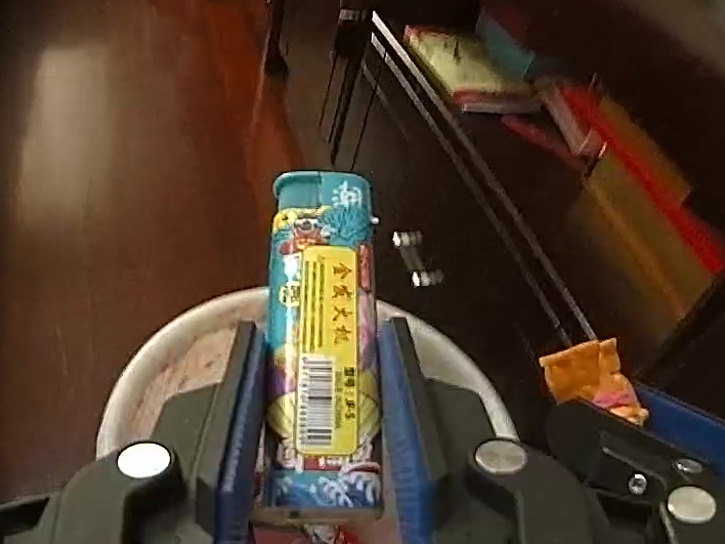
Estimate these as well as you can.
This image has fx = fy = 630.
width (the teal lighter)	0.020 m
